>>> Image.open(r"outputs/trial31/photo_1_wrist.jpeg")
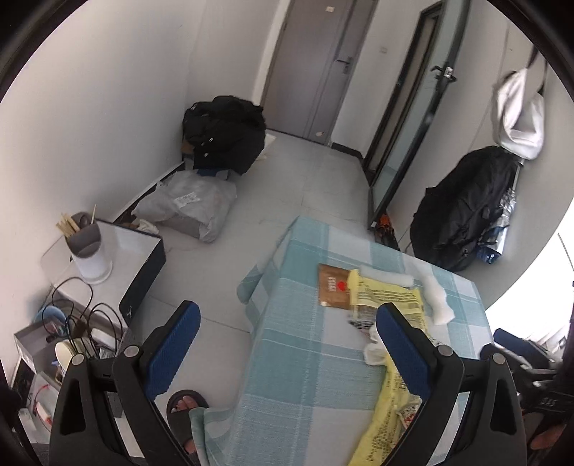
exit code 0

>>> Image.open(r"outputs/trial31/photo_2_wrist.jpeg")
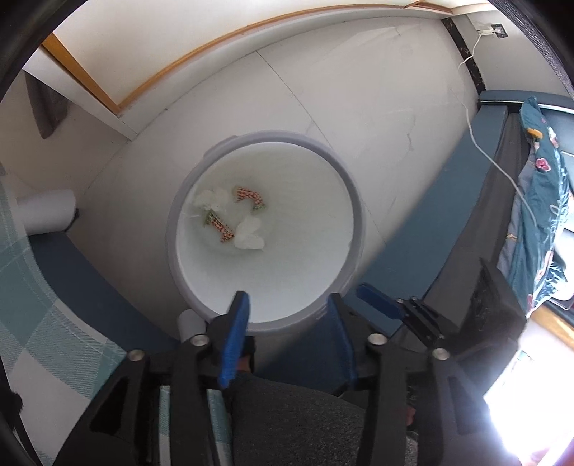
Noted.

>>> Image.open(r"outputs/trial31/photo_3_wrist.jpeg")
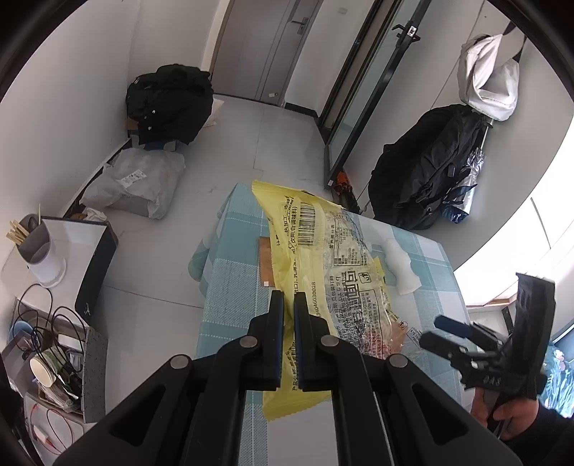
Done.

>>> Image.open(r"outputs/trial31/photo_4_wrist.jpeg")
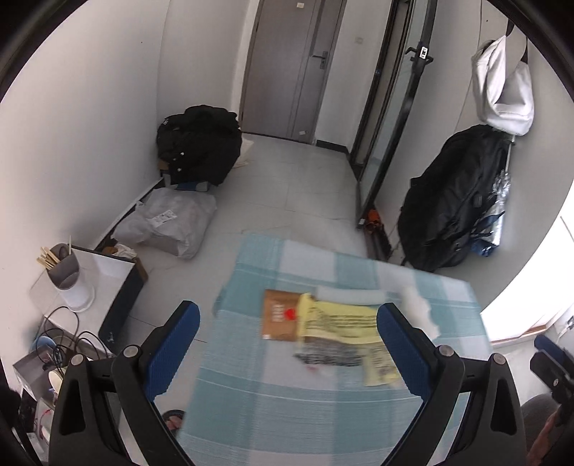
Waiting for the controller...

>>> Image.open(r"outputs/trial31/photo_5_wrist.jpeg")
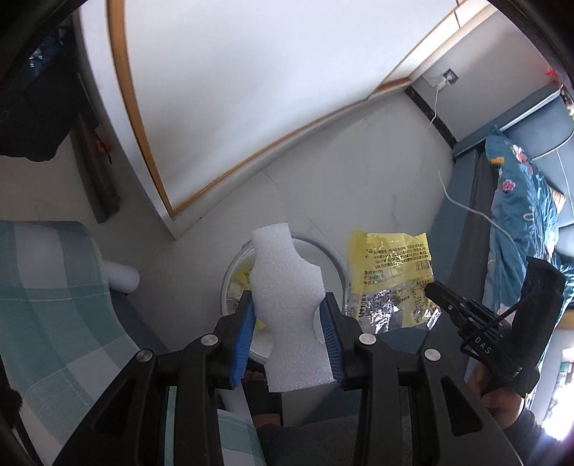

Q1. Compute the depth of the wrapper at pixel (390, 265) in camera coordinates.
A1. 187 mm from the camera.

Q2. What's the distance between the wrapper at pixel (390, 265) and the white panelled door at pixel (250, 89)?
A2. Roughly 262 mm in a straight line.

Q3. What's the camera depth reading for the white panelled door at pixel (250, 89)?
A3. Estimated at 229 mm.

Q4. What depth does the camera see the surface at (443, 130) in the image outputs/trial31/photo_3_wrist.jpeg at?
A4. It's 411 mm away.

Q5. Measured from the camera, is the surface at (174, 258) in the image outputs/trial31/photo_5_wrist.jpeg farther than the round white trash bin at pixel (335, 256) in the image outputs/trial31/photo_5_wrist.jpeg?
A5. yes

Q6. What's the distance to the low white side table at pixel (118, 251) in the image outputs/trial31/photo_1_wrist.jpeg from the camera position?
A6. That's 553 mm.

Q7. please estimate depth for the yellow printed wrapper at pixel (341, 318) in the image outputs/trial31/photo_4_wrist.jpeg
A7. 244 mm, roughly.

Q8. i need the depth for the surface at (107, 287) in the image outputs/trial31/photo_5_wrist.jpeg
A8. 220 mm or so.

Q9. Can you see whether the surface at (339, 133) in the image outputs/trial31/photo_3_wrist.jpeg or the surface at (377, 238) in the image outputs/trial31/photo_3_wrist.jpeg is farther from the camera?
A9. The surface at (339, 133) in the image outputs/trial31/photo_3_wrist.jpeg is further away.

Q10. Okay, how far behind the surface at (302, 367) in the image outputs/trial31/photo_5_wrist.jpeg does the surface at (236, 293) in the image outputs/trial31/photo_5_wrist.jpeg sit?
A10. The gap is 344 mm.

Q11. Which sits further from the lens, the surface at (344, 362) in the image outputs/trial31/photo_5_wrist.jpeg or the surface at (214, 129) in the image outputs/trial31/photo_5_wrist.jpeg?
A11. That would be the surface at (214, 129) in the image outputs/trial31/photo_5_wrist.jpeg.

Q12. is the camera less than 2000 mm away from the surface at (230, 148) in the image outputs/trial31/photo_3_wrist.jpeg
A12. yes

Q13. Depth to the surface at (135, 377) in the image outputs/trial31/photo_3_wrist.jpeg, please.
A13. About 402 mm from the camera.

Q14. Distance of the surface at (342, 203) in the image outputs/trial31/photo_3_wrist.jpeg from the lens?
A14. Around 1121 mm.

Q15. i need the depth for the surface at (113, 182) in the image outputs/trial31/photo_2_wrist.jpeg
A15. Depth: 297 mm.

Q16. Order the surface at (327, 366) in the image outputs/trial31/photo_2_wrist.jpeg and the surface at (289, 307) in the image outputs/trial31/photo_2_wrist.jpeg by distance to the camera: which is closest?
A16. The surface at (289, 307) in the image outputs/trial31/photo_2_wrist.jpeg, it seems.

